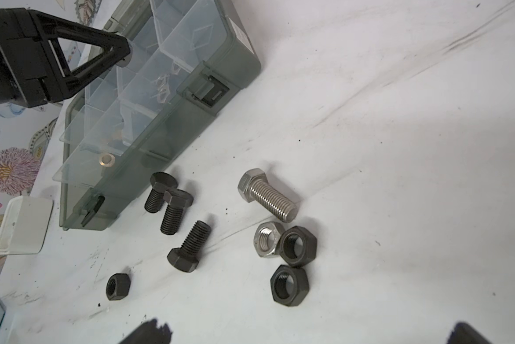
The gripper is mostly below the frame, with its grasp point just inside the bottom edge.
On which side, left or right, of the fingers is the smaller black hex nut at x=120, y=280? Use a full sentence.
The smaller black hex nut at x=120, y=280 is positioned to the gripper's left.
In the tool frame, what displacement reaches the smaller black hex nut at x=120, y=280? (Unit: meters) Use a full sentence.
The hand-frame displacement from the fingertips to the smaller black hex nut at x=120, y=280 is 0.190 m to the left, 0.154 m down and 0.172 m forward.
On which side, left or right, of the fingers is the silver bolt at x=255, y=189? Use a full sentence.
The silver bolt at x=255, y=189 is positioned to the gripper's left.
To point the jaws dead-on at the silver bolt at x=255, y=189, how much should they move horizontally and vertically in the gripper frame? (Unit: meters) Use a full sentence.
To center the silver bolt at x=255, y=189 on the tool axis, the gripper moves 0.033 m to the left and 0.029 m down.
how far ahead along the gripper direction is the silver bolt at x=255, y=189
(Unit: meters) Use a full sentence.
Only counting the approach direction, the silver bolt at x=255, y=189 is forward of the fingertip plane by 0.140 m.
